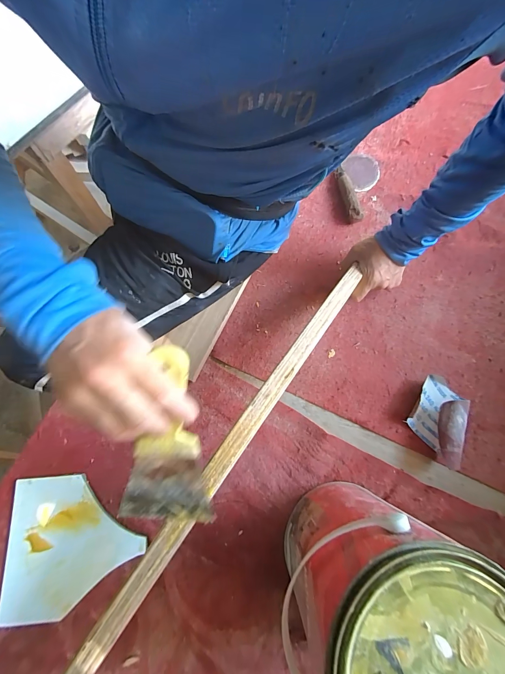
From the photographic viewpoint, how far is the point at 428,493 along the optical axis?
0.454 m

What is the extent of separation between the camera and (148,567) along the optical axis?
0.313 metres

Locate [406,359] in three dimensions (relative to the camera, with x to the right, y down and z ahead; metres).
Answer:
(0.274, 0.040, 0.523)

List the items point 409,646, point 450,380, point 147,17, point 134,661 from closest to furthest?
point 147,17 < point 409,646 < point 134,661 < point 450,380

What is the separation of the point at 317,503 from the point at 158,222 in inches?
17.00

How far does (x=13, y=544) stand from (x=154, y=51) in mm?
604

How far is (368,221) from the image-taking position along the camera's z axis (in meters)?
0.597

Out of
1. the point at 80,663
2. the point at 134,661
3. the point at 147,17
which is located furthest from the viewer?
the point at 134,661

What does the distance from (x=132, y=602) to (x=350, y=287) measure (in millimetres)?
485

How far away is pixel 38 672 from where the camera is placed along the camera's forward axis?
39.6cm

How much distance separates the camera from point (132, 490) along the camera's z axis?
308 millimetres

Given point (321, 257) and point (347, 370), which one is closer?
point (347, 370)

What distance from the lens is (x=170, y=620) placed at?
16.18 inches

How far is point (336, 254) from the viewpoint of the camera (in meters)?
0.575

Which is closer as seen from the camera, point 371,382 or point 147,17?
point 147,17

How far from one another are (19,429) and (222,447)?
1214 millimetres

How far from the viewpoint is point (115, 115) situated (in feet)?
0.932

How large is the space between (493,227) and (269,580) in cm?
75.4

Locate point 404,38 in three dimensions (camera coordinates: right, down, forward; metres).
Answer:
(0.069, -0.136, 0.134)

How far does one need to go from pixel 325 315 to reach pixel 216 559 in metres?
0.396

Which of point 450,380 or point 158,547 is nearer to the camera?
point 158,547

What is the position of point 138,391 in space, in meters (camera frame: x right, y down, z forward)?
(-0.089, 0.043, 0.228)

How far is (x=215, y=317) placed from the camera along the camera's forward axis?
510mm
